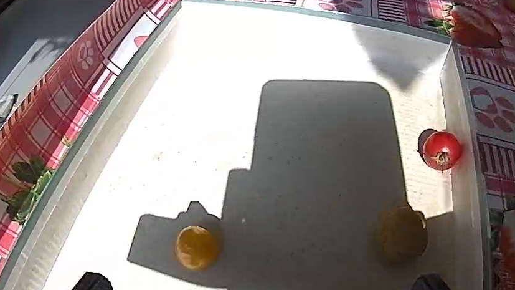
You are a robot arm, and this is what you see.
Query: For a two-finger grasp, how wide is the orange fruit? I need it in m. A rough figure will do.
Result: 0.02 meters.
Query: Distance from camera: which is greater, the white tray or the orange fruit?
Result: The white tray.
Query: Camera-to-red tomato range? I need it in m. A rough figure will do.
Result: 0.19 meters.
Query: how far is it the white tray near (x=454, y=91) to the orange fruit near (x=197, y=247)
I need it in m. A rough figure will do.
Result: 0.18 meters.
